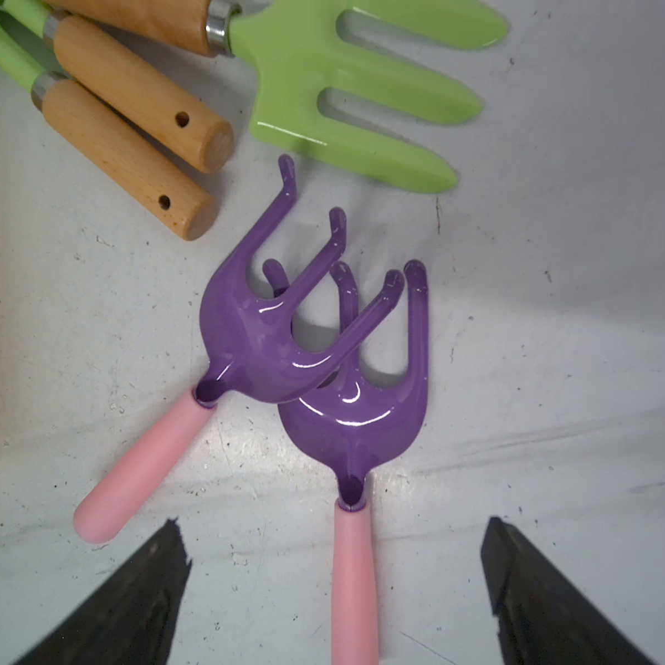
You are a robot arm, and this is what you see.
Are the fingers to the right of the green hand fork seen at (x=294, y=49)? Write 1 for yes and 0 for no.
1
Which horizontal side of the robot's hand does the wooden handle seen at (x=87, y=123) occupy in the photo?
left
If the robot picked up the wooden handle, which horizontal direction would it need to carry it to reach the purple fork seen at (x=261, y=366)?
right
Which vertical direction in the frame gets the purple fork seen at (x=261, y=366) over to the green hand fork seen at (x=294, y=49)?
up
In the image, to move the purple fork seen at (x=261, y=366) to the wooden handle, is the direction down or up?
up
